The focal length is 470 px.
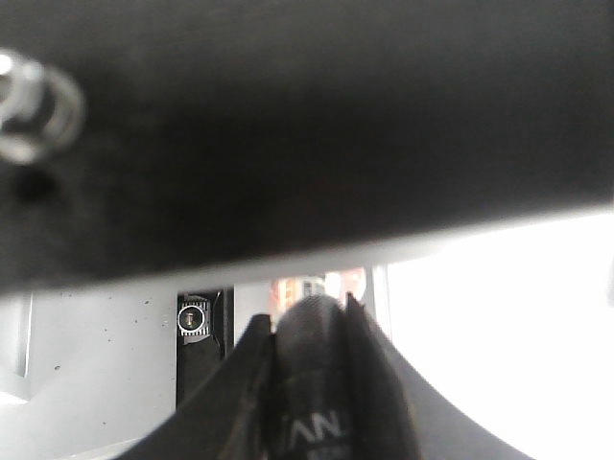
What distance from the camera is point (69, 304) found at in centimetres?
58.5

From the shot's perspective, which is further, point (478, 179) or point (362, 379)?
point (478, 179)

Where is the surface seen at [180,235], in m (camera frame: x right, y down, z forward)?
(-0.046, 0.006, 0.176)

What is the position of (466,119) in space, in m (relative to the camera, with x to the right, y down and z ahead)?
(0.057, -0.035, 0.165)

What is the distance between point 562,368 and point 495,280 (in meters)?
0.07

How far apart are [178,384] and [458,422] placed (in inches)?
35.60

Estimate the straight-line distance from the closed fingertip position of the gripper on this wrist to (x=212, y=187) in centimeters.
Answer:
7.4

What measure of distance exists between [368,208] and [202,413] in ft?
0.34

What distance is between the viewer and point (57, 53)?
0.595 ft

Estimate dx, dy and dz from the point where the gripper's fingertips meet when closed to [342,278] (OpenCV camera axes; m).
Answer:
(0.007, -0.016, 0.012)

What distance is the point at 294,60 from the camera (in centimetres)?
16.1

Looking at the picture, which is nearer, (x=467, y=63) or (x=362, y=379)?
(x=362, y=379)

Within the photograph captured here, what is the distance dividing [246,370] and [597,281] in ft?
0.88

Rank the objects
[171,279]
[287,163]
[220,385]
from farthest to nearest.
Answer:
[171,279] > [287,163] > [220,385]

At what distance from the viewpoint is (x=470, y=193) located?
0.17 metres

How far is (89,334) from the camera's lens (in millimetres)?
623

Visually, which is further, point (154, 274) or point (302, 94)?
point (154, 274)

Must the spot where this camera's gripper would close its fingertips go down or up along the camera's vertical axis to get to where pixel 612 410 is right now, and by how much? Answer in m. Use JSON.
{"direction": "down", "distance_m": 0.077}

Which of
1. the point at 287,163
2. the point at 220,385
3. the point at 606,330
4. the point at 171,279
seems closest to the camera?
the point at 220,385

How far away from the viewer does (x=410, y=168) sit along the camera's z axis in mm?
162

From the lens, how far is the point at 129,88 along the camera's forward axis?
17.0cm

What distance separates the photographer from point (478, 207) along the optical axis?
170mm

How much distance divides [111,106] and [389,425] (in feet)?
0.50

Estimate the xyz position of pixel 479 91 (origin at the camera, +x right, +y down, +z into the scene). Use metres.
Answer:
(0.062, -0.045, 0.169)

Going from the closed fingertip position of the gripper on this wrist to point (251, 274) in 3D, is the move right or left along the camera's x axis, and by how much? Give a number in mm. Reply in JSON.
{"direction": "left", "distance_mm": 22}

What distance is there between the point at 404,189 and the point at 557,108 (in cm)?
7.1

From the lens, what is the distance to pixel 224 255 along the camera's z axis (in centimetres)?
17.1
